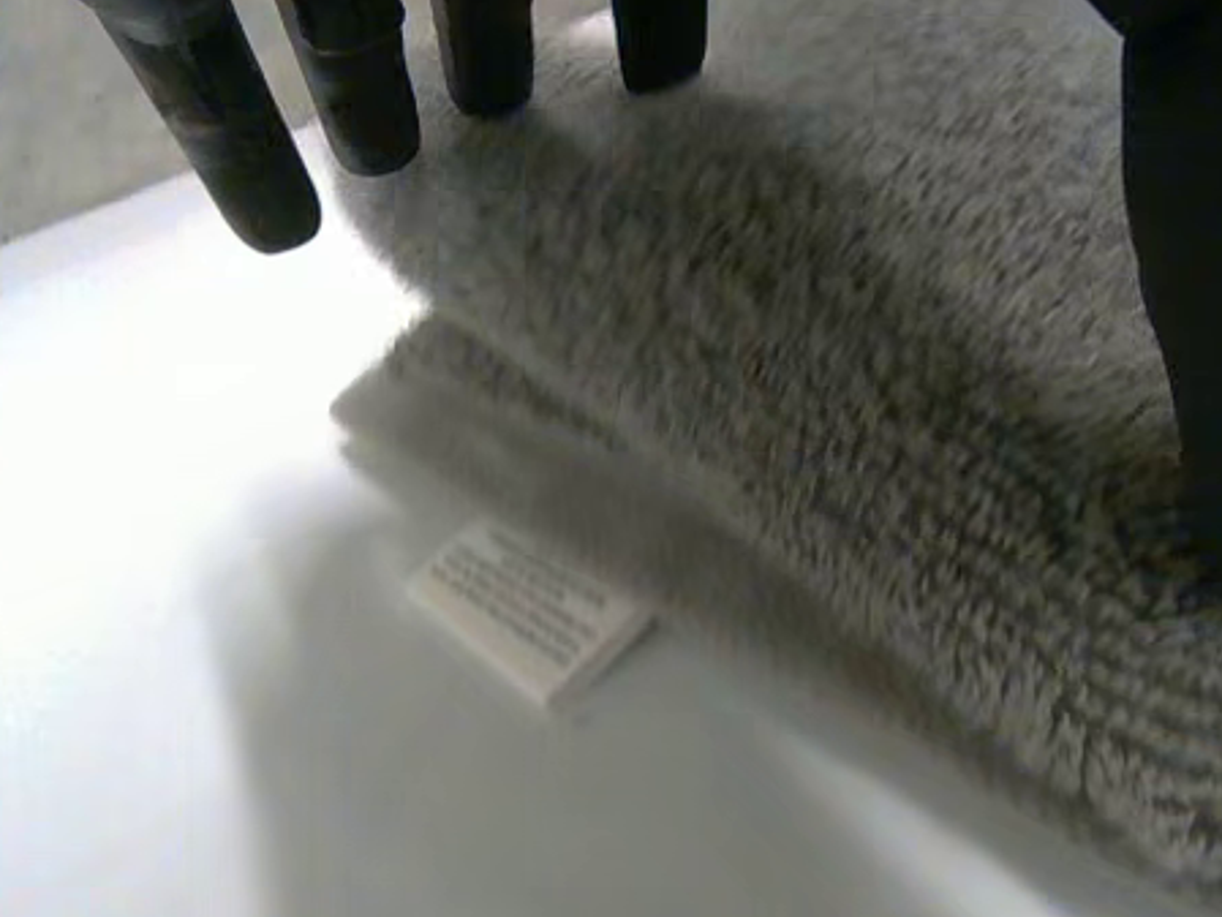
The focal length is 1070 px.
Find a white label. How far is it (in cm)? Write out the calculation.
Position in the image: (532, 610)
Edge pixels: (480, 663), (561, 560)
Size in the image = √((561 - 480)² + (663 - 560)²) = 131 px
True size ≈ 4.4 cm
Distance from the camera = focal length × true size / size in the image = 1070 × 4.4 / 131 = 35.9 cm
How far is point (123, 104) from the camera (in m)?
0.566
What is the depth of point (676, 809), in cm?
30.9
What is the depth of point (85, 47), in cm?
54.9
